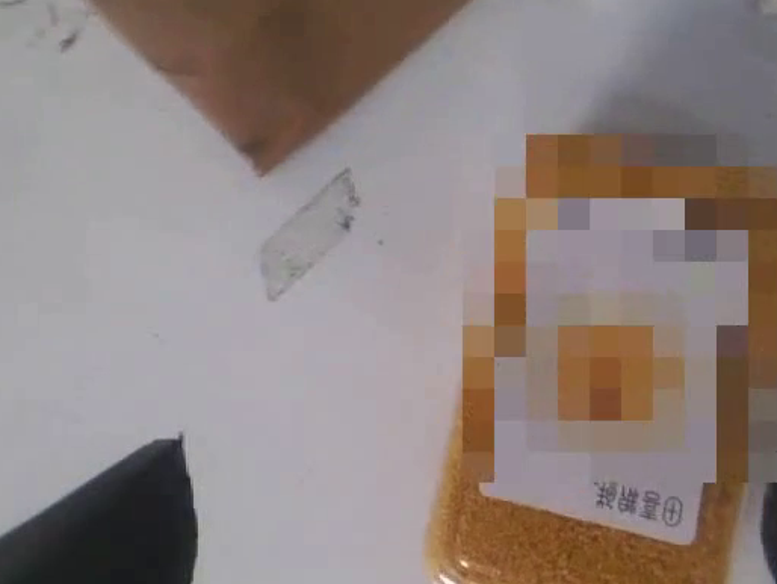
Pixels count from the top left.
Prompt: Lateral offset direction of the bottle at 609,419 relative to the TCP: left or right?
a. left
b. right
Response: b.

Prompt: Lateral offset direction of the paper bag at 278,41 relative to the TCP: left or right?
a. left
b. right
Response: a.

Prompt: How far ahead of the fingertips is the paper bag at 278,41, measured along the gripper's pointing direction?
a. 45 cm
b. 15 cm
c. 26 cm
d. 9 cm
Response: b.

Prompt: Work out how far the bottle at 609,419 is from the camera's viewpoint.
a. 6 cm
b. 11 cm
c. 19 cm
Response: c.

